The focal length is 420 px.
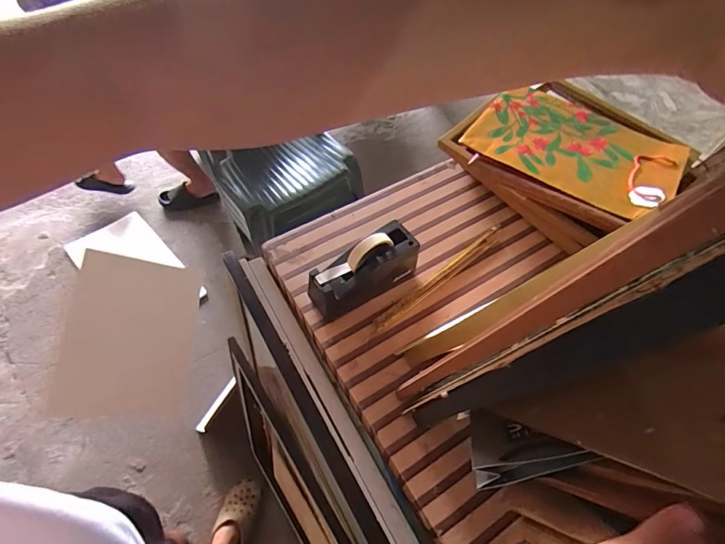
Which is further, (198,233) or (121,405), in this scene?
(198,233)

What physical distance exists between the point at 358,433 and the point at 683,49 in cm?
71.1

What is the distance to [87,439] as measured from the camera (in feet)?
4.485

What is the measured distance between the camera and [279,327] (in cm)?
84.2

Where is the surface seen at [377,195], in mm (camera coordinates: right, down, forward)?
(33, -168, 930)

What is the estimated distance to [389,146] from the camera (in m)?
2.104

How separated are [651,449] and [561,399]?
17.5cm

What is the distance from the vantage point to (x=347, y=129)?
87.05 inches

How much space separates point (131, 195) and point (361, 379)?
5.541 feet

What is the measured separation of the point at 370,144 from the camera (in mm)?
2117

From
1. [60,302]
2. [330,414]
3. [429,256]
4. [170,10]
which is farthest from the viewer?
[60,302]

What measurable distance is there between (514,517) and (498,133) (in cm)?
73.6

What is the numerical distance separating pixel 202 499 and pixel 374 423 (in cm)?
89.4

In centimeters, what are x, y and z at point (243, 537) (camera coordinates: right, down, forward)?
(-33.5, 74.6, 118.2)

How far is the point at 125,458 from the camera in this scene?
1329 millimetres

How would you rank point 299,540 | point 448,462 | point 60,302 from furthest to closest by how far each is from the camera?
1. point 60,302
2. point 299,540
3. point 448,462

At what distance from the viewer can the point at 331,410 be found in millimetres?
756

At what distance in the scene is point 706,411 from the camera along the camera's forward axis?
0.410 meters

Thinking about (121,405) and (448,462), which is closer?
(448,462)

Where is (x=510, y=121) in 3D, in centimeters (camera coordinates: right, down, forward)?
(33.3, -33.9, 94.9)

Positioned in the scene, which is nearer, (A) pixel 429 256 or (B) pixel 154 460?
(A) pixel 429 256

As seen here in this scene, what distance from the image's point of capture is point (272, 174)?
1315mm

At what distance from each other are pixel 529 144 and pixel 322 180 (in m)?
0.655
